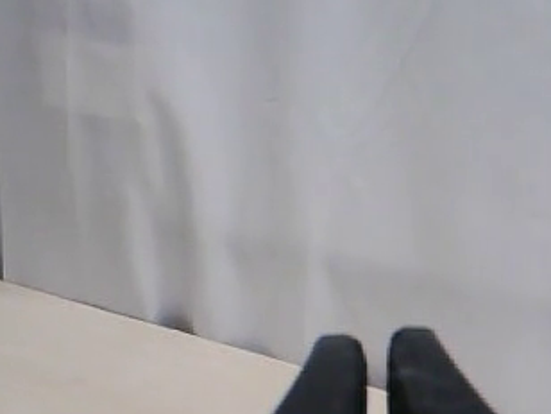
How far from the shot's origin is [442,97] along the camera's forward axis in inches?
28.46

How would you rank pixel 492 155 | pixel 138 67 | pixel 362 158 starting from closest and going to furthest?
1. pixel 492 155
2. pixel 362 158
3. pixel 138 67

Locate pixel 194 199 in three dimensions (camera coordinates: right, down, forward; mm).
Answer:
(-79, -7, 874)

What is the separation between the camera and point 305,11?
2.503 ft

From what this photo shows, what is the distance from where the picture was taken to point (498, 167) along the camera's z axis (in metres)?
0.716

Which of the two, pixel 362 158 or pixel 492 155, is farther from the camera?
pixel 362 158

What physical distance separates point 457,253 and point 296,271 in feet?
0.544

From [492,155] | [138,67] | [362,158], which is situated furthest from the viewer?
[138,67]

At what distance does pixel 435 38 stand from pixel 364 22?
6.5cm

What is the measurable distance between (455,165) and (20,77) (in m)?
0.463

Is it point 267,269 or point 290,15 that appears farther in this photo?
point 267,269

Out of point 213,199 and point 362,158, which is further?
point 213,199

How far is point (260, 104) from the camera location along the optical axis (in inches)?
31.94

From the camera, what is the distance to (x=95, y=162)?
912 mm

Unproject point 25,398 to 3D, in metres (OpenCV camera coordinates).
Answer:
(-0.221, 0.171, 0.815)

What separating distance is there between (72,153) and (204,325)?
0.222 meters

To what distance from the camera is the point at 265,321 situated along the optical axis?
881 mm

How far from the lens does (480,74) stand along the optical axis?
701 millimetres

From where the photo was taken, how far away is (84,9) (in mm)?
862

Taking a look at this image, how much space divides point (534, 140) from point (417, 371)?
0.627 metres

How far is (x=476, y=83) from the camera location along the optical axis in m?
0.705

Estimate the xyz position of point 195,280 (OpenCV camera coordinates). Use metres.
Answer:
(-0.081, 0.075, 0.909)

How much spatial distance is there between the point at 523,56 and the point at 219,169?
12.33 inches
